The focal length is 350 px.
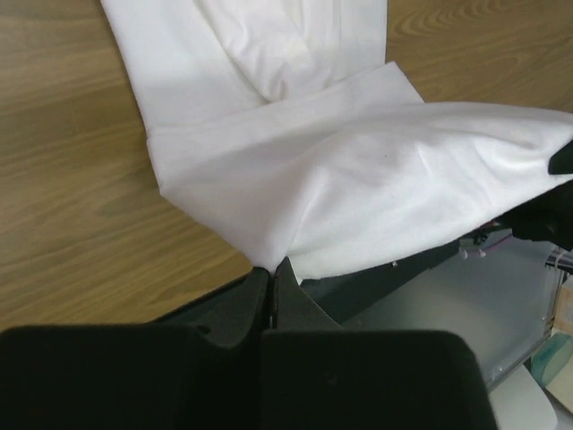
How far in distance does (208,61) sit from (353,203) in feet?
0.594

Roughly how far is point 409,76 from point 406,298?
301 mm

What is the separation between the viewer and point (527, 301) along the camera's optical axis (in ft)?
2.445

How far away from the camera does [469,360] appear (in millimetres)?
32

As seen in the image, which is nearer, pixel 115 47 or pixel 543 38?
pixel 115 47

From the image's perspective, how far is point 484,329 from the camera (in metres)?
0.678

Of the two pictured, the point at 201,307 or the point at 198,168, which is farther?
the point at 201,307

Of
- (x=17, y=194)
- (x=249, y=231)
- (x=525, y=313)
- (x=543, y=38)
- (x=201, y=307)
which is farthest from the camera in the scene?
(x=525, y=313)

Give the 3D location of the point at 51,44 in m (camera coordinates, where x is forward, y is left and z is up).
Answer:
(0.218, 0.149, 0.110)

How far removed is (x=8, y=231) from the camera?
237 millimetres

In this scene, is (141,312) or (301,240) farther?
(141,312)

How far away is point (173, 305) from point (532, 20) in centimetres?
56.2

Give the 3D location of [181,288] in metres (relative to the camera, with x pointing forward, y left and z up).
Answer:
(0.319, 0.098, -0.063)

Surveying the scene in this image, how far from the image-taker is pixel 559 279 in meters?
0.802

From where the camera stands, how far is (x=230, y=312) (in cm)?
8.6

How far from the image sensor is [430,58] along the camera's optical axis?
0.385 meters

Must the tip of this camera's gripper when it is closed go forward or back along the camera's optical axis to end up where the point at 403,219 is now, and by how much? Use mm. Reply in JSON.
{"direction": "forward", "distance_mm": 29}

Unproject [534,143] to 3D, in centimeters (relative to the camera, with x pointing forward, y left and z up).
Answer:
(21.3, -15.1, 4.6)

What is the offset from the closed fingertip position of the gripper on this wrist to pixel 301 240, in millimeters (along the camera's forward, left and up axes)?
(3, -12, 10)

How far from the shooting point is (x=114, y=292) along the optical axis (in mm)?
288

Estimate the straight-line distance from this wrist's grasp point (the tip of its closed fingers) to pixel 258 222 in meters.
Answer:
0.019

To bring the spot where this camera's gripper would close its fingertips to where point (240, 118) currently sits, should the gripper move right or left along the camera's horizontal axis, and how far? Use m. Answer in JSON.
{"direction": "left", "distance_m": 0.032}

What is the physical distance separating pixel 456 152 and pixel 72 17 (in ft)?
0.810

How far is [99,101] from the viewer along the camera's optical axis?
24.0 centimetres

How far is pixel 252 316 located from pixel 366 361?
55mm

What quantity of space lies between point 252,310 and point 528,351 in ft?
3.332

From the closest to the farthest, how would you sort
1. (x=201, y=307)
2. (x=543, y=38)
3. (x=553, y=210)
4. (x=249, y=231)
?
(x=249, y=231) < (x=201, y=307) < (x=553, y=210) < (x=543, y=38)
